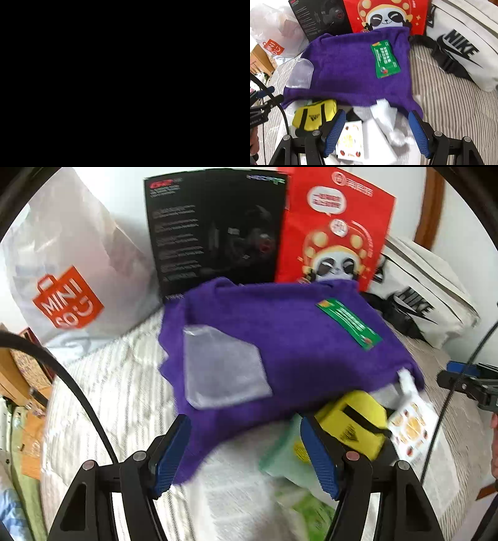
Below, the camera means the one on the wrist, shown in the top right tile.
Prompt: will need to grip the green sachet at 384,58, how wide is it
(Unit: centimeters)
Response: 4.9 cm.

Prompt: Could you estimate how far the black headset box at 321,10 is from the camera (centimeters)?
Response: 26.0 cm.

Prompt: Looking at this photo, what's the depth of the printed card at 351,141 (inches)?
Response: 6.0 in.

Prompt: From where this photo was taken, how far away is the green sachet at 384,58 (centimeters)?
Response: 27.1 cm.

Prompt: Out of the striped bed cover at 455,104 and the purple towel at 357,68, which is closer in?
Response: The striped bed cover.

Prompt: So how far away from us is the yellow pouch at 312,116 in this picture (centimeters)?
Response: 19.2 cm.

